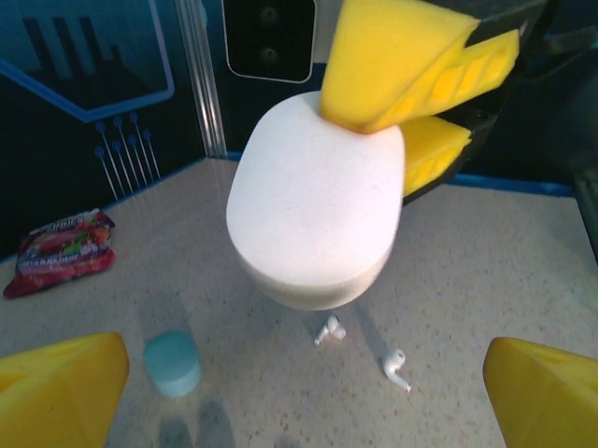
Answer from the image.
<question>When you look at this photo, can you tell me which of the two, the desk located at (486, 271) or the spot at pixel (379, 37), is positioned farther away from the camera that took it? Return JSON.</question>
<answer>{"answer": "desk located at (486, 271)"}</answer>
